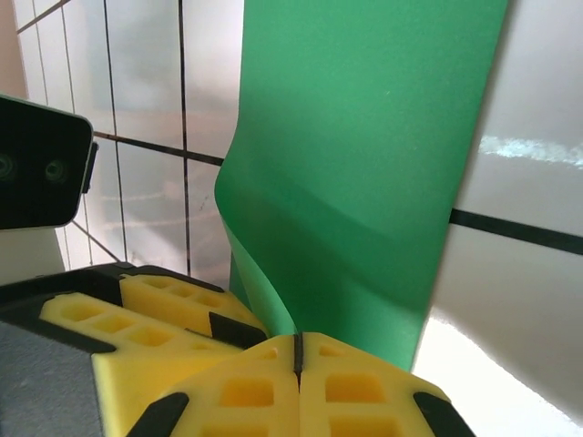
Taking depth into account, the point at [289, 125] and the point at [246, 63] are 1.3 inches apart.
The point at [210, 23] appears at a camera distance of 6.0 inches.
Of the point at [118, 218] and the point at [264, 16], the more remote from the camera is the point at [118, 218].
